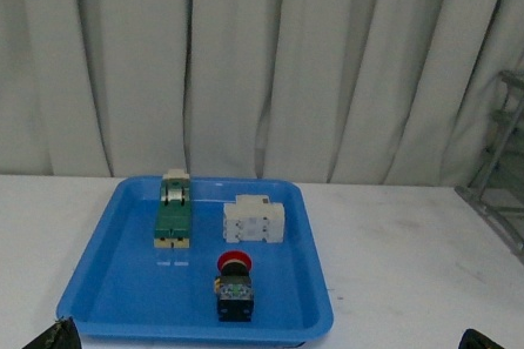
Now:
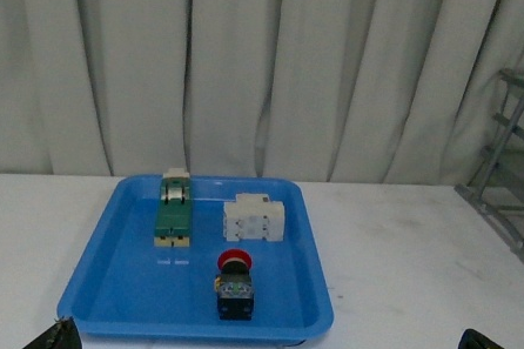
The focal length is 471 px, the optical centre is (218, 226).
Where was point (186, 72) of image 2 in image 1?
[186, 73]
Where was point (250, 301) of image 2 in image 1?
[250, 302]
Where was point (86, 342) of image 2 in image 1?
[85, 343]
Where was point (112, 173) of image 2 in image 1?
[112, 174]
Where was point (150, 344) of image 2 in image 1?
[150, 346]
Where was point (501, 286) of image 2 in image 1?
[501, 287]
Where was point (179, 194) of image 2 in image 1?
[179, 195]
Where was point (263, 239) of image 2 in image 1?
[263, 240]
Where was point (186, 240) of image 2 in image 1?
[186, 241]
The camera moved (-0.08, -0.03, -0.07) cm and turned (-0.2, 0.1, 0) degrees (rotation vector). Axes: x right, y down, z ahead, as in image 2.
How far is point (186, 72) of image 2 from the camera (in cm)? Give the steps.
Same point in image 1: (186, 73)
Lens distortion: small
Corrected for the turn = (186, 73) rotated by (0.2, -0.1, 0) degrees = (185, 71)
Disparity in x = 185 - 186 = -1 px, too small to triangulate
Estimated depth ~ 67.8 cm
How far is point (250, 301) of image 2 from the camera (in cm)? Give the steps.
Same point in image 1: (250, 302)
Lens distortion: small
Corrected for the turn = (250, 302) rotated by (0.2, -0.1, 0) degrees = (249, 300)
Disparity in x = 249 - 250 = -1 px, too small to triangulate
Estimated depth ~ 46.5 cm
